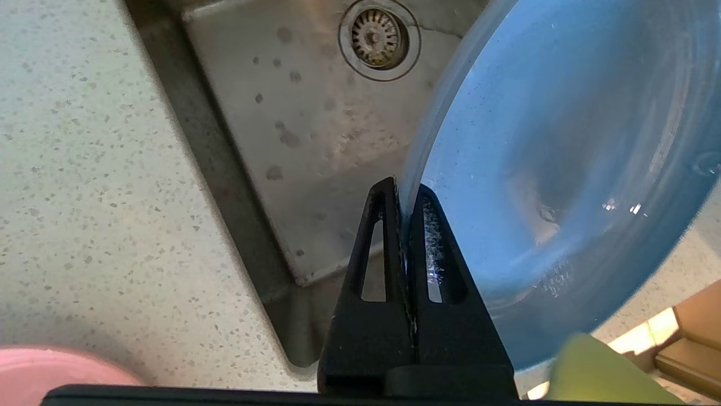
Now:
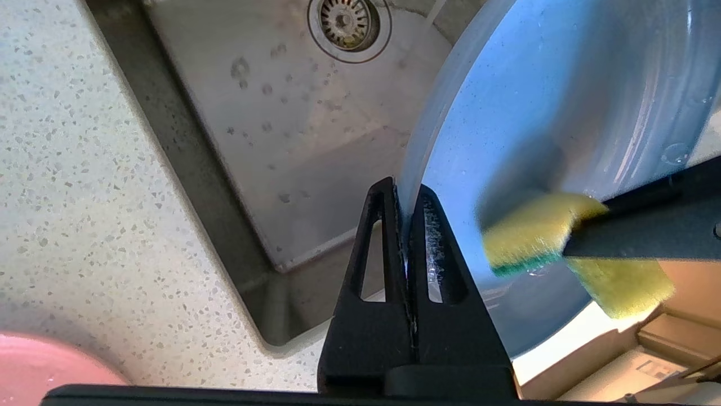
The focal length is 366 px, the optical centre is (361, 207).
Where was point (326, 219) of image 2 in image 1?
[349, 235]
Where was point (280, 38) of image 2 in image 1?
[311, 56]
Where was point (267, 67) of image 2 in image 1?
[298, 85]
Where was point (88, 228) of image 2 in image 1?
[130, 247]
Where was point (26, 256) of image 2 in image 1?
[71, 273]
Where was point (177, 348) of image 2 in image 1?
[207, 366]
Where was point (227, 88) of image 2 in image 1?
[258, 104]
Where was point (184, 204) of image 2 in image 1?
[220, 227]
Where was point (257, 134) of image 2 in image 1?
[285, 150]
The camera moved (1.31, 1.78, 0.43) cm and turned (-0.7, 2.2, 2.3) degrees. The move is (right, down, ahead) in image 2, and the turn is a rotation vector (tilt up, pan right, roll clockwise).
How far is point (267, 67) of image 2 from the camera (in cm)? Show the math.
Same point in image 1: (298, 85)
Lens distortion: small
Without the rotation = (298, 85) rotated by (0.7, -2.2, -2.3) degrees = (278, 82)
Disparity in y = 82 - 67 = 15 px
Pixels from centre = 82 - 207 = -125 px
Depth = (focal length * move down - pixels from centre * move ahead) / disparity = (366 * 1.78 - (-125) * 0.43) / 15 = (651.48 - (-53.75)) / 15 = 705.23 / 15 = 47.0 cm
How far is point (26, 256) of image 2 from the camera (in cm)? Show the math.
Same point in image 1: (71, 273)
Lens distortion: small
Without the rotation = (71, 273) rotated by (0.7, -2.2, -2.3) degrees = (51, 283)
Disparity in y = 283 - 256 = 27 px
Pixels from centre = 283 - 207 = 76 px
Depth = (focal length * move down - pixels from centre * move ahead) / disparity = (366 * 1.78 - 76 * 0.43) / 27 = (651.48 - 32.68) / 27 = 618.8 / 27 = 22.9 cm
